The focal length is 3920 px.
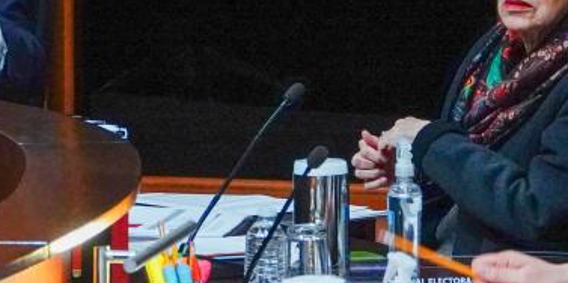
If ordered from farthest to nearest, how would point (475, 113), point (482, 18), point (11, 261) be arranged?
point (482, 18), point (475, 113), point (11, 261)

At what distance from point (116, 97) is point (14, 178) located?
557cm

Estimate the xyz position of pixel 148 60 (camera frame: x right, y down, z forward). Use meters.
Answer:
(-0.36, -0.21, 10.41)

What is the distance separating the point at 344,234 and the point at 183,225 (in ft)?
2.65

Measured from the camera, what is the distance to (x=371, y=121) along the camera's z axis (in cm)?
1038

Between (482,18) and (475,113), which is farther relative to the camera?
(482,18)

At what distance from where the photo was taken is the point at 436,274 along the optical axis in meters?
5.33

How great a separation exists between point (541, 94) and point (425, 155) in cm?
22

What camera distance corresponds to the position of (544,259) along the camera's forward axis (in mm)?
5095

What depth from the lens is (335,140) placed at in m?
10.4

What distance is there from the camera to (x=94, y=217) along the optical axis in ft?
13.1

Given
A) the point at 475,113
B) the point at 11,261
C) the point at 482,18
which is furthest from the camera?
the point at 482,18

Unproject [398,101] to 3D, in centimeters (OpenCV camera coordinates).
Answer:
(30, -11, 1035)

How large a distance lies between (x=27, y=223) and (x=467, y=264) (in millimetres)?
1729

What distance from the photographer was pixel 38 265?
3.90 metres

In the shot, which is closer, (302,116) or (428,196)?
(428,196)

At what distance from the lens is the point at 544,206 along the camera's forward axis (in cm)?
549

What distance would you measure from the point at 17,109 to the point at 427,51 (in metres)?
4.56

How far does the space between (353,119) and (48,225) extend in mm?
6521

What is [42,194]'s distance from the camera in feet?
14.0

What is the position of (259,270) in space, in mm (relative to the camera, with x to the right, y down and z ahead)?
(-31, 167, 5089)

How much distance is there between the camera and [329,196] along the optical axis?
5.28 meters

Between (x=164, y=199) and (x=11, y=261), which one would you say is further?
(x=164, y=199)
